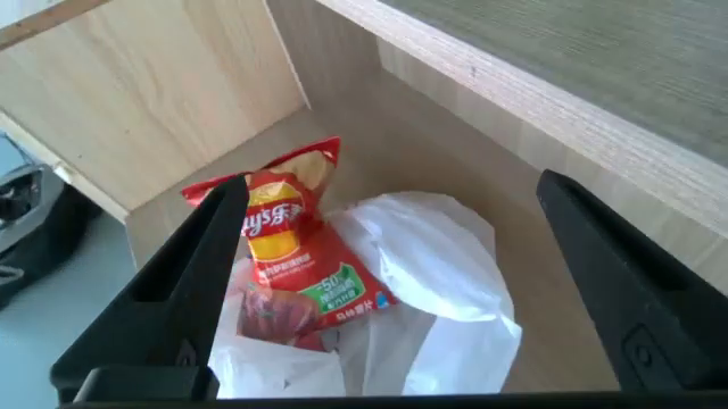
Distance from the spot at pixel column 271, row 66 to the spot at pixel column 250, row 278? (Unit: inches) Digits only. 13.4
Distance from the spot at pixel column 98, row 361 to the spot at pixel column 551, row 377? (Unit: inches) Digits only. 14.1
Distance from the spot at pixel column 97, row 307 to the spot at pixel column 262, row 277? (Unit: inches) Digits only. 50.9
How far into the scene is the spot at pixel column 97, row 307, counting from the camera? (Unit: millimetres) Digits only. 1277
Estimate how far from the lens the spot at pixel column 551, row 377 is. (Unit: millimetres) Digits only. 323
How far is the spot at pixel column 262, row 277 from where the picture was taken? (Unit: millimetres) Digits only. 327
